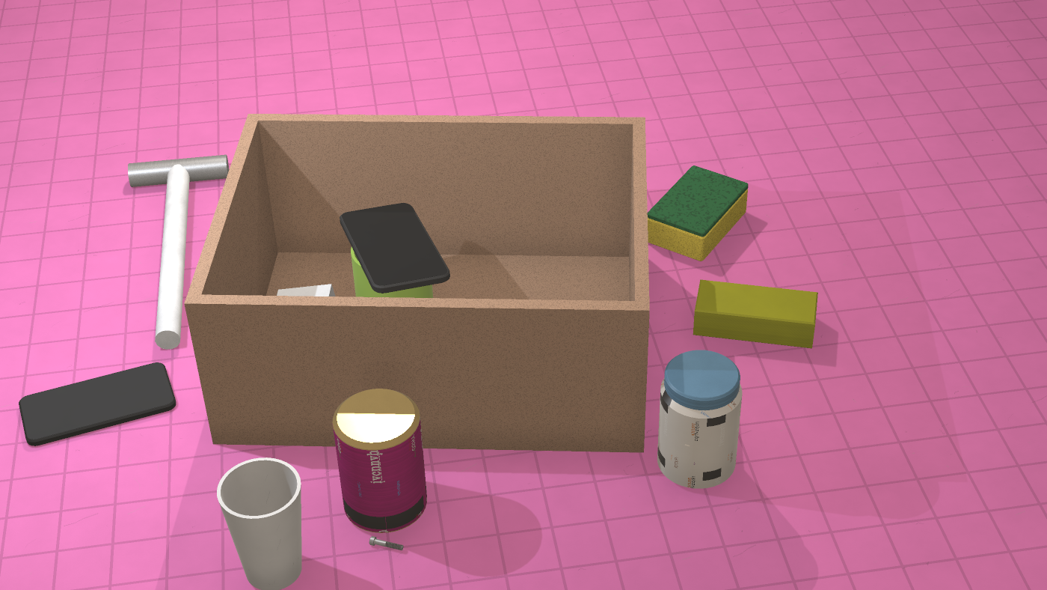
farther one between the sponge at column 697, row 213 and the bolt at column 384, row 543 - the sponge
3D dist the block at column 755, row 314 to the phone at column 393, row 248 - 0.36 m
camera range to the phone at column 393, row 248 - 1.50 m
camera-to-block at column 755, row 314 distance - 1.53 m
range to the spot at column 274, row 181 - 1.61 m
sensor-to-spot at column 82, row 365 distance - 1.54 m
